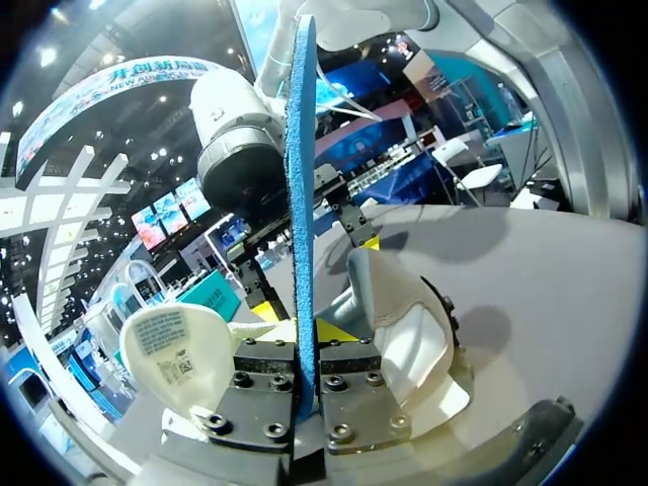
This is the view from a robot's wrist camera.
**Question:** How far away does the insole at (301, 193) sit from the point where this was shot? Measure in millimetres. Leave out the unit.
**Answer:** 76

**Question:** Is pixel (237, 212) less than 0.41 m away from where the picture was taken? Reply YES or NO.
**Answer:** YES

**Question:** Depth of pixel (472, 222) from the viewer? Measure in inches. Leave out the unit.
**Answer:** 10.6

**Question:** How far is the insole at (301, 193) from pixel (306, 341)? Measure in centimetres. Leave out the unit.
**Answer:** 5.8

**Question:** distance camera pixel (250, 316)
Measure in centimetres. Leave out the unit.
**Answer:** 50.8

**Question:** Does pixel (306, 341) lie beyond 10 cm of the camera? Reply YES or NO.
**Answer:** NO

